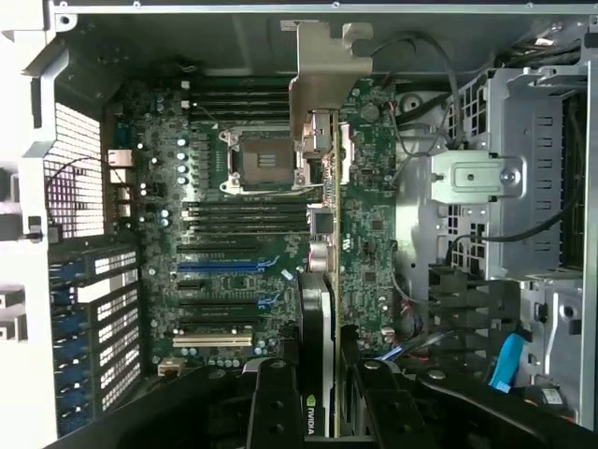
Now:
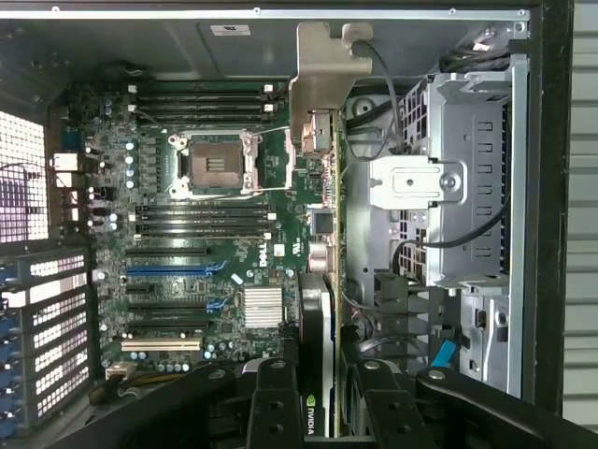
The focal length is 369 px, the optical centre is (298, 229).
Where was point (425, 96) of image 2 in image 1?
[485, 92]
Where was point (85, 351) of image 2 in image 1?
[137, 347]
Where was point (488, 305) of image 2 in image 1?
[551, 299]
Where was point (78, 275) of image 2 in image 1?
[129, 271]
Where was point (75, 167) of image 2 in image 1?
[129, 163]
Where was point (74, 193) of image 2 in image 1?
[127, 189]
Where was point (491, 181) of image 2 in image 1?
[550, 176]
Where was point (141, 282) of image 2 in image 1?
[191, 278]
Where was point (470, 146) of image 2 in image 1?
[530, 141]
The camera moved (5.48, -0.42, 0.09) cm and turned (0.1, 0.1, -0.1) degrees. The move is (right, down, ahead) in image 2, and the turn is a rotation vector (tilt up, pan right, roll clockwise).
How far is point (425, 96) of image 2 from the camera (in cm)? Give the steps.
Match in image 1: (485, 92)
Lens distortion: small
Without the rotation = (485, 92) rotated by (-0.1, -0.1, 0.1) degrees = (484, 93)
Shift in x = 484 - 425 = 59 px
Pixels from centre = 484 - 298 = 186 px
Depth = (focal length × move right - pixels from centre × move ahead) / shift = (369 × 5.48 - 186 × 0.09) / 59 = (2022.12 - 16.74) / 59 = 2005.38 / 59 = 34.0 cm
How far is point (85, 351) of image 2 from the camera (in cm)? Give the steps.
Match in image 1: (137, 347)
Lens distortion: small
Without the rotation = (137, 347) rotated by (-0.1, -0.1, 0.1) degrees = (136, 348)
Shift in x = 136 - 85 = 51 px
Pixels from centre = 136 - 298 = -162 px
Depth = (focal length × move right - pixels from centre × move ahead) / shift = (369 × 5.48 - (-162) × 0.09) / 51 = (2022.12 - (-14.58)) / 51 = 2036.7 / 51 = 39.9 cm
